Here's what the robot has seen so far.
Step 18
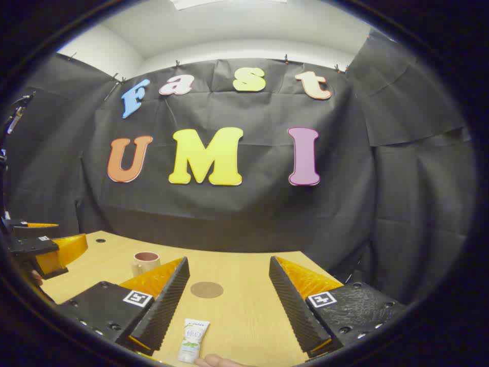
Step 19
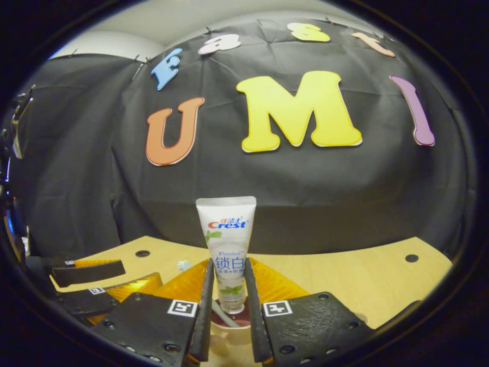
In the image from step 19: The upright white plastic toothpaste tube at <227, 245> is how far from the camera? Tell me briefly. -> Estimated at 0.112 m.
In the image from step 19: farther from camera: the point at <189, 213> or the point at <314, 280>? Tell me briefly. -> It would be the point at <189, 213>.
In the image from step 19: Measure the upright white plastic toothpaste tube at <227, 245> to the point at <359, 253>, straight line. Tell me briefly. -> I get 0.471 m.
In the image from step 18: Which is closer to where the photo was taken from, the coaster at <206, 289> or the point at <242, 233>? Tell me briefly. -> That's the coaster at <206, 289>.
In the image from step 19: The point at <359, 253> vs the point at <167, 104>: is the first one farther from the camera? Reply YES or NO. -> NO
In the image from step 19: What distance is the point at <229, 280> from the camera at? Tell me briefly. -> It's about 0.116 m away.
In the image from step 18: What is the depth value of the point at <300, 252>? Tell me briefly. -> It's about 0.680 m away.
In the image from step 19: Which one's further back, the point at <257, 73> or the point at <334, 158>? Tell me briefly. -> The point at <257, 73>, I'd say.
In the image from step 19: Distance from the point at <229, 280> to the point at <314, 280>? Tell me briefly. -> Just about 0.291 m.
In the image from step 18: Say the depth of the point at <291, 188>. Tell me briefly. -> Estimated at 0.693 m.
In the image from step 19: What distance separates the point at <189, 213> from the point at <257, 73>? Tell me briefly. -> Around 0.611 m, point to point.
